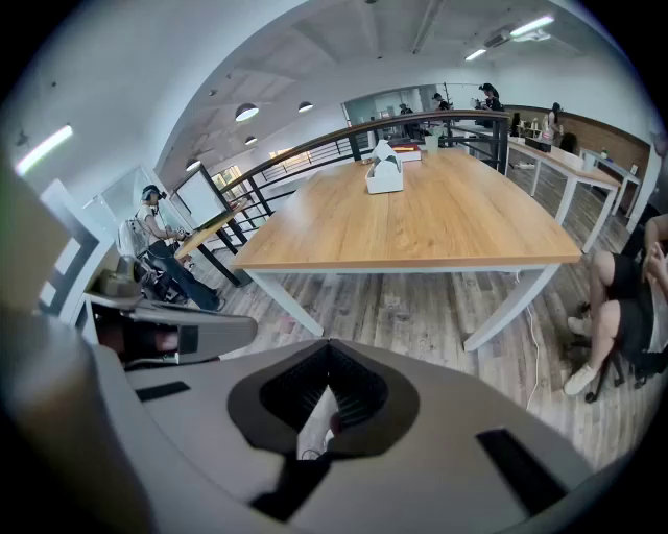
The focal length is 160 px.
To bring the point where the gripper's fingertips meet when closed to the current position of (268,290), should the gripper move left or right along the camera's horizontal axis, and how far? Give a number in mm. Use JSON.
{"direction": "left", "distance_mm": 267}

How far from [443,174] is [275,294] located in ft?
2.79

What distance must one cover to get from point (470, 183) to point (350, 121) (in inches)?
259.72

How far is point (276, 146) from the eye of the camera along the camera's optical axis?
16.860 feet

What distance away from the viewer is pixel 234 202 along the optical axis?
1577 mm

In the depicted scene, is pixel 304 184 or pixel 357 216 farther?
pixel 304 184

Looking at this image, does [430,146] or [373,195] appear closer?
[373,195]

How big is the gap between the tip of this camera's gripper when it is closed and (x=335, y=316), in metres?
1.03

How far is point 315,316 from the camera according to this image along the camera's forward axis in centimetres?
113.3

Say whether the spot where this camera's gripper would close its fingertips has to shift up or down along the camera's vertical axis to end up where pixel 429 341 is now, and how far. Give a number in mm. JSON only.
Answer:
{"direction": "down", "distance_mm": 386}

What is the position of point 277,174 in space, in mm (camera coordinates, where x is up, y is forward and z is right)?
(3950, 6140, -2447)

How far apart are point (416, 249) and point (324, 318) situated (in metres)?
0.94

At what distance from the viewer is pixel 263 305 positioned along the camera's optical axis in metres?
1.40

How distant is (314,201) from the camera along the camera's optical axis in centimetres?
64.1

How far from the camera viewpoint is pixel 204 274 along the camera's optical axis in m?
2.46

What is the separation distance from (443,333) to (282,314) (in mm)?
1168

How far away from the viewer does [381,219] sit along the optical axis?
0.40 metres

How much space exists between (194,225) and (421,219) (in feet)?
6.01

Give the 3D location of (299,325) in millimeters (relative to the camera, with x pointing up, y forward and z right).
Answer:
(-457, 1124, -256)

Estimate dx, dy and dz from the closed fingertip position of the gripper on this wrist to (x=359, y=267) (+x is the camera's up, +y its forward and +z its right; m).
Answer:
(0.047, 0.234, 0.064)

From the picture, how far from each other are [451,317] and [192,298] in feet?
7.07

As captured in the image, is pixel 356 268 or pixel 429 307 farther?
pixel 429 307

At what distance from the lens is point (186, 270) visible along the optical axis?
1.16m

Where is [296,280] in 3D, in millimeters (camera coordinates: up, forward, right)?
(-144, 1473, -344)

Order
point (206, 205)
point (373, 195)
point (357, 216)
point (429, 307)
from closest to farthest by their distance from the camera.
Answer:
point (357, 216) → point (373, 195) → point (429, 307) → point (206, 205)

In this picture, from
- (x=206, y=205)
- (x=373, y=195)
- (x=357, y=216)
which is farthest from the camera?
(x=206, y=205)

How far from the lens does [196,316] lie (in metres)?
0.09
